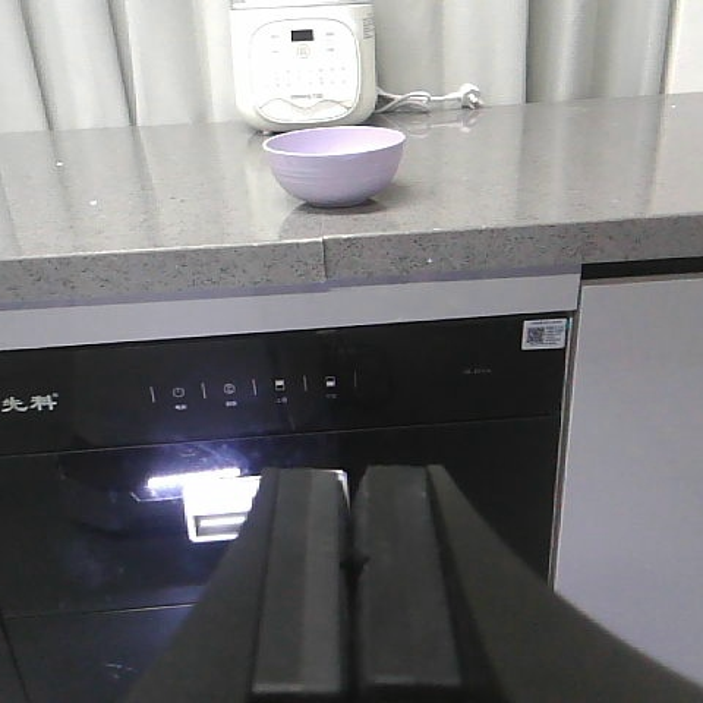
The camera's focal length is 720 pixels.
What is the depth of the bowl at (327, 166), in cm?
65.7
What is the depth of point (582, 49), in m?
1.175
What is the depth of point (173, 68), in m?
1.157
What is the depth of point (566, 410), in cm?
69.9
